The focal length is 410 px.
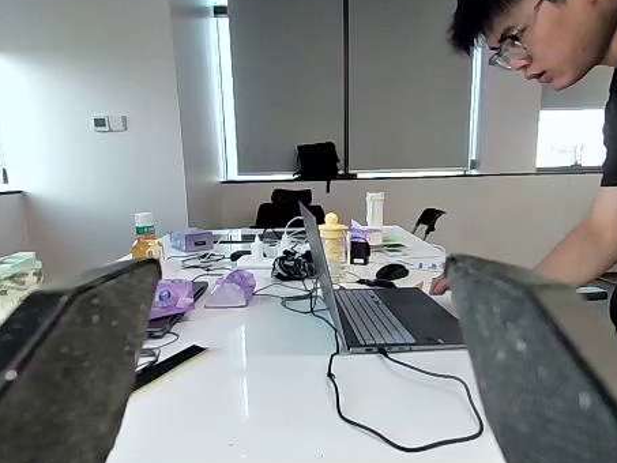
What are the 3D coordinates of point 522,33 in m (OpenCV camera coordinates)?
(0.338, -0.312, 0.656)

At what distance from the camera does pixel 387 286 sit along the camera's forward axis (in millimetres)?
1019

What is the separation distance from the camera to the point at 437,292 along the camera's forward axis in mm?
961

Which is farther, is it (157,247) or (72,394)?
(157,247)

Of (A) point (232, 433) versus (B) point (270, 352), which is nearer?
(A) point (232, 433)

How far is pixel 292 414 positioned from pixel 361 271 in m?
0.69

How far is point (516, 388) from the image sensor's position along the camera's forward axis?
2.78 inches

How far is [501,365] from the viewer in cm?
7.5

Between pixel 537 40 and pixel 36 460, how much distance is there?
2.577ft

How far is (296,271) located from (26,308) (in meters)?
1.03

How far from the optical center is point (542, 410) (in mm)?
64

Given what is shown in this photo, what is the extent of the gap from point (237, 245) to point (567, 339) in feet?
4.92

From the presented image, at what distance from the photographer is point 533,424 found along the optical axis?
6.6 centimetres

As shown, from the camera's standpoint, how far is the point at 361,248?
1.26 metres

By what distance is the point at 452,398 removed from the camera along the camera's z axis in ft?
1.76

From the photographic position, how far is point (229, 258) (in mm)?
1320

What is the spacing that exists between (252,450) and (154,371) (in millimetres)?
250

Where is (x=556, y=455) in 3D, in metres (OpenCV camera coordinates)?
(0.037, 0.034, 0.061)

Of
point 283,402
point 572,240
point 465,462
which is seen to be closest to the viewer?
point 465,462

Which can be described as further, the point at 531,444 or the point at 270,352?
the point at 270,352

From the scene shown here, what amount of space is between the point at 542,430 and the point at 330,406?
1.639ft

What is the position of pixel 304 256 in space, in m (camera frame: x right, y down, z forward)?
(-0.012, 0.071, 1.146)

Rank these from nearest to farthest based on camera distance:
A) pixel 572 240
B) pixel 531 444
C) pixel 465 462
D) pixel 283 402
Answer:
pixel 531 444
pixel 465 462
pixel 283 402
pixel 572 240
